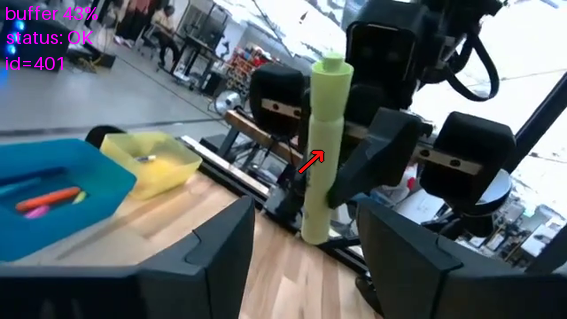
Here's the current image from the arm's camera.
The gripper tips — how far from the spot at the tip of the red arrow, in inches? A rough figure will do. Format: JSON {"result_in": 2}
